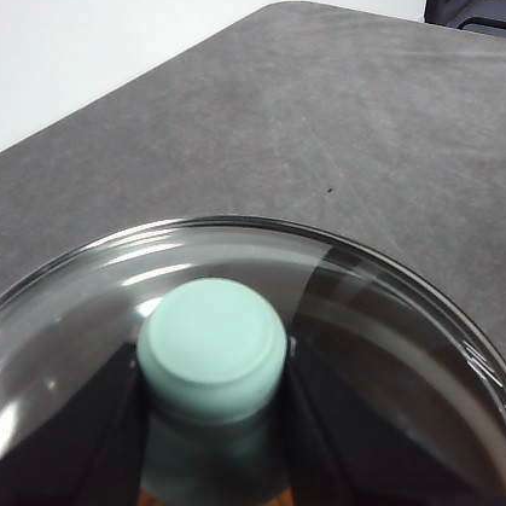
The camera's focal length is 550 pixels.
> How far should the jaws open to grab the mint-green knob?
2.7 cm
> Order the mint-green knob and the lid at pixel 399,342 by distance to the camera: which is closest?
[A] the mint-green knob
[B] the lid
[A]
